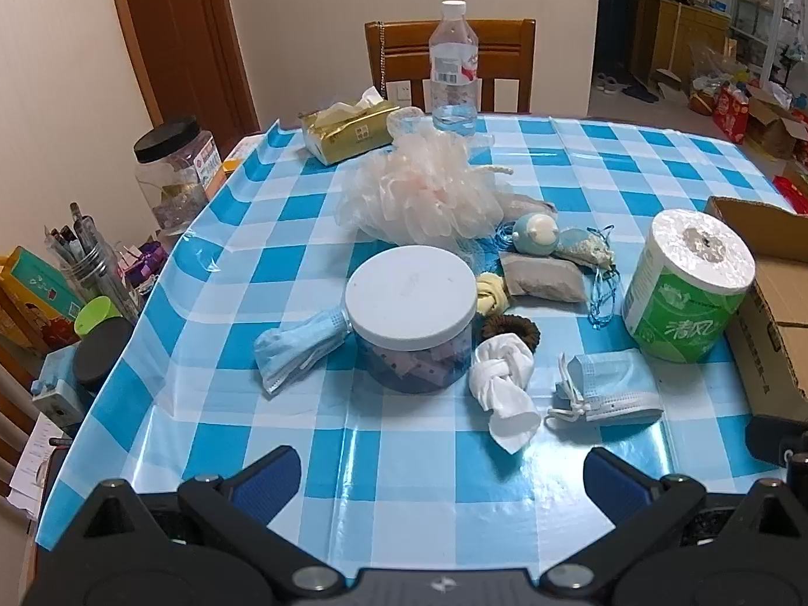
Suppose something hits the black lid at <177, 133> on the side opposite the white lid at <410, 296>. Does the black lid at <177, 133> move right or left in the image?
right
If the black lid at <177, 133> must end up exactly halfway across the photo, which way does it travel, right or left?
right
